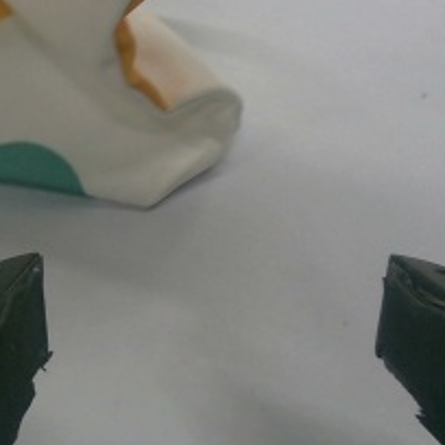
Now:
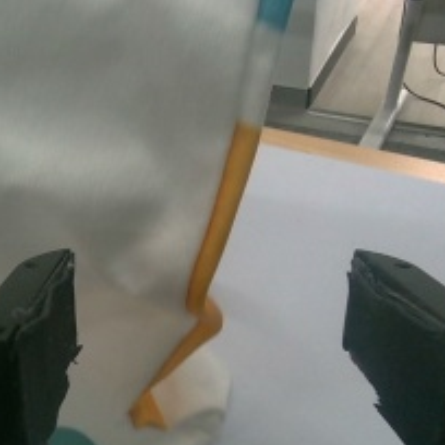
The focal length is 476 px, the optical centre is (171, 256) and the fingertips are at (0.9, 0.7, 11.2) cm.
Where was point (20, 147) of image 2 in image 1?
out of view
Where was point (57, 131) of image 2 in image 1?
out of view
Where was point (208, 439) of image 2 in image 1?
[219, 149]
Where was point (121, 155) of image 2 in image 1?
out of view
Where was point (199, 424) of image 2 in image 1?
[207, 127]
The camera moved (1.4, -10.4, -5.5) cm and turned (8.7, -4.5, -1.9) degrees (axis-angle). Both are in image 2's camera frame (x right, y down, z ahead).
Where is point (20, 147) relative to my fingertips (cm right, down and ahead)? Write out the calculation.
In image 1: out of view, so can't triangulate
Estimated depth ~ 14.1 cm
Right of the camera = (x - centre x) * depth / focal length = (20 - 171) * 14.1 / 476 = -4.5 cm
Down from the camera = (y - centre y) * depth / focal length = (147 - 256) * 14.1 / 476 = -3.2 cm
From the fingertips = (right, down, depth) - fingertips = (-4.5, -3.2, 14.1) - (0.9, 0.7, 11.2) = (-5.4, -3.9, 2.9) cm
Between the fingers? no
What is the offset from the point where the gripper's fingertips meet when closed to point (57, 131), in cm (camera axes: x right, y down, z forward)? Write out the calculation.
In image 1: out of view, so can't triangulate
Estimated depth ~ 14.0 cm
Right of the camera = (x - centre x) * depth / focal length = (57 - 171) * 14.0 / 476 = -3.4 cm
Down from the camera = (y - centre y) * depth / focal length = (131 - 256) * 14.0 / 476 = -3.7 cm
From the fingertips = (right, down, depth) - fingertips = (-3.4, -3.7, 14.0) - (0.9, 0.7, 11.2) = (-4.3, -4.4, 2.8) cm
Between the fingers? no
